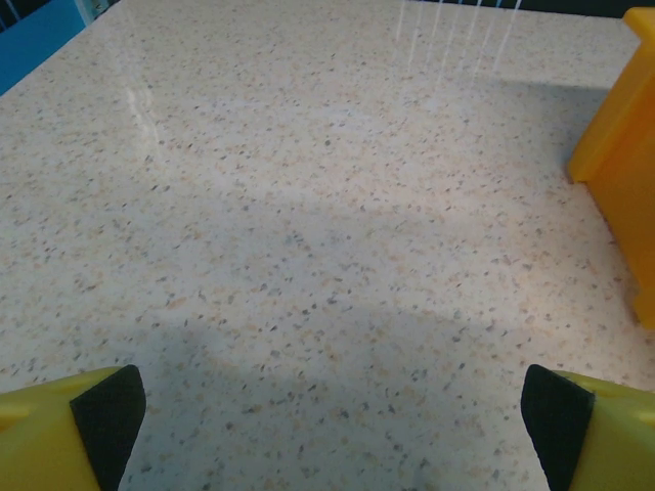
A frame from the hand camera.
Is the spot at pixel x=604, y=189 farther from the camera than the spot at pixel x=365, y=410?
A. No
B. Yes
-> B.
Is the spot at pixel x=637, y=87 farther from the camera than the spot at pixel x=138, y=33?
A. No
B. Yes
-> A.
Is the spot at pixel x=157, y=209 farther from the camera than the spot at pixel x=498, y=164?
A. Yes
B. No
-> B.
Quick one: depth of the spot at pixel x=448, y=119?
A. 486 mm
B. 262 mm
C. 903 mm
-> B.
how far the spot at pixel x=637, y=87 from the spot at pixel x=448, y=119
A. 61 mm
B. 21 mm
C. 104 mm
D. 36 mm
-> C.
